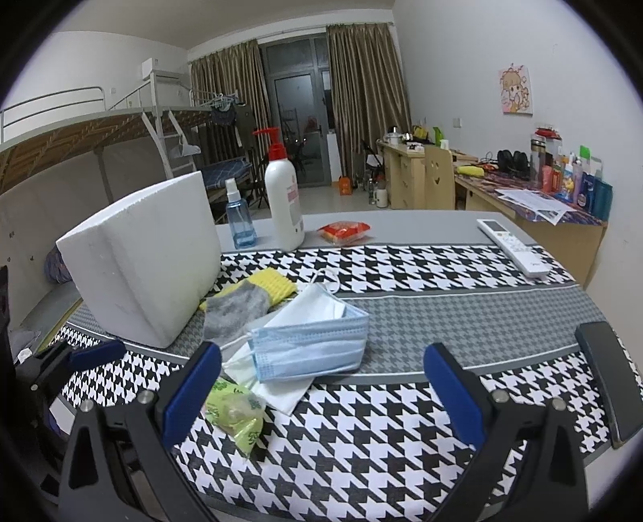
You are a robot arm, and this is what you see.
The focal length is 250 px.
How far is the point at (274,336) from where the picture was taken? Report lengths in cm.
About 17.5 centimetres.

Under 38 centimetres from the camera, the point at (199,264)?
Yes

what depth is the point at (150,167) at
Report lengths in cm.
239.2 centimetres or so.

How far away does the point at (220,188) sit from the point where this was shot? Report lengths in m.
Somewhere near 2.821 metres.

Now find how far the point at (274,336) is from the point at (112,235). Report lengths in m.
~0.173 metres

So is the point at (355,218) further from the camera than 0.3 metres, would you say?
Yes

